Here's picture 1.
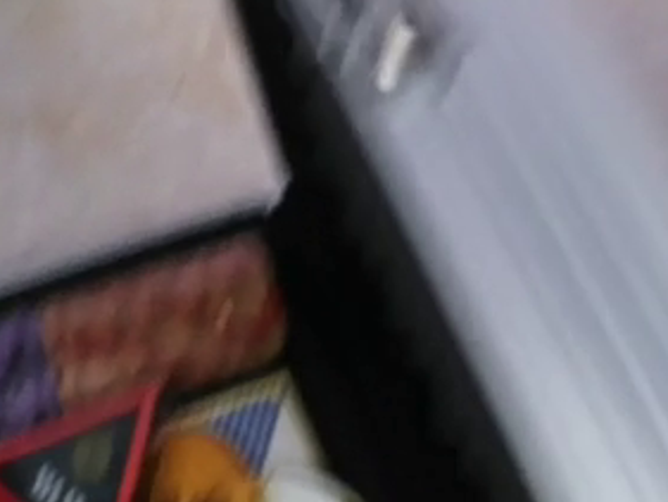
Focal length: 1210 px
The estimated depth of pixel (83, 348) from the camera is 342 millimeters.
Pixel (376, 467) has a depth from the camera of 338 millimeters.
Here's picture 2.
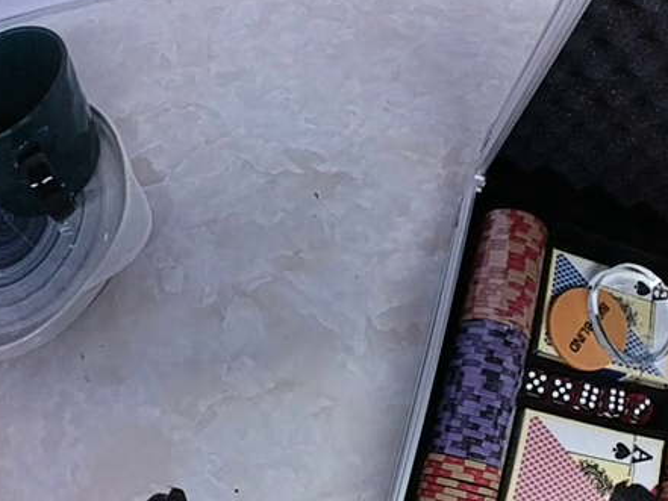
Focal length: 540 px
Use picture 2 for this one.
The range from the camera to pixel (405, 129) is 359 millimeters.
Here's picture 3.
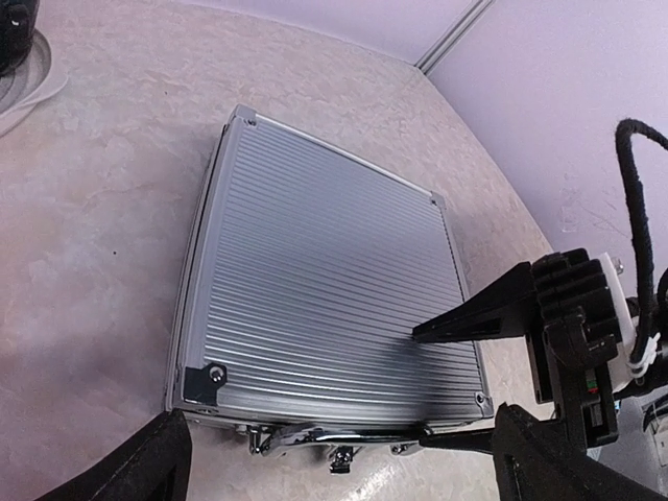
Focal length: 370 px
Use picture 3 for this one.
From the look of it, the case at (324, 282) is 203 millimeters from the camera.
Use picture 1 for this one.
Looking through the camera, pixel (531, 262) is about 135 millimeters away.
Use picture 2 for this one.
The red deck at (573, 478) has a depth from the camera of 241 millimeters.
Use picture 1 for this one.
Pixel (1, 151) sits 422 millimeters from the camera.
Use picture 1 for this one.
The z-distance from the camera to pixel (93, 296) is 353 millimeters.
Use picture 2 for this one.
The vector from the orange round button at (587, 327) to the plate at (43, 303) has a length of 314 millimeters.
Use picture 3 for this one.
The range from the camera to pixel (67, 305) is 170 millimeters.
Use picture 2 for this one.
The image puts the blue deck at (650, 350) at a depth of 267 millimeters.
